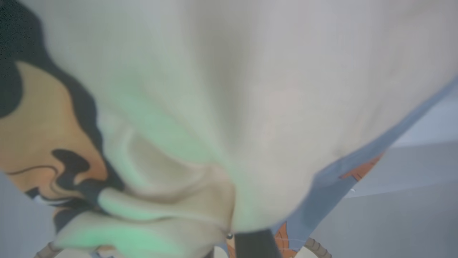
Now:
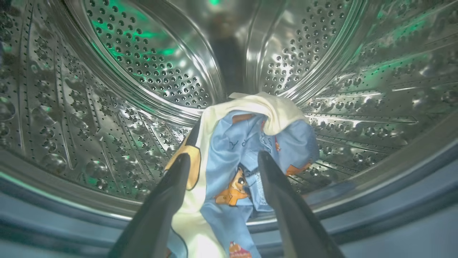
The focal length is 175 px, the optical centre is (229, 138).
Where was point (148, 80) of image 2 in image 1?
out of view
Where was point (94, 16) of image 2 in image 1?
out of view
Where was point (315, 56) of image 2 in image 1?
out of view
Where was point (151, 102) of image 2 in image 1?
out of view
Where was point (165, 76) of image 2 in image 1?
out of view
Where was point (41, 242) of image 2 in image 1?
out of view
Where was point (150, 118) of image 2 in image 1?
out of view
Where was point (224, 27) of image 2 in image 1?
out of view
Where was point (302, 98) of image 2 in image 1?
out of view
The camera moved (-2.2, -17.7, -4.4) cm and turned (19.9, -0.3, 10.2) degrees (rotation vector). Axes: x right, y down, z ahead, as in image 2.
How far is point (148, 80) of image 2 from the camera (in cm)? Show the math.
Match in image 1: out of view, so can't triangulate
Depth ≈ 36.6 cm
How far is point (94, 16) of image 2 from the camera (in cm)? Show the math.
Match in image 1: out of view, so can't triangulate
Depth ≈ 28.3 cm
